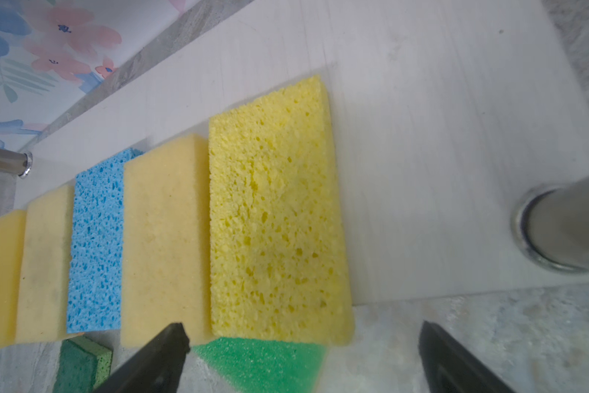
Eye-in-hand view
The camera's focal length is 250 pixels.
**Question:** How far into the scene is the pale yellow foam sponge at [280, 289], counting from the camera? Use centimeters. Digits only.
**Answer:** 12.0

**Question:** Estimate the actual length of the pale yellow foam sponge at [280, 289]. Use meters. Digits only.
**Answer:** 0.119

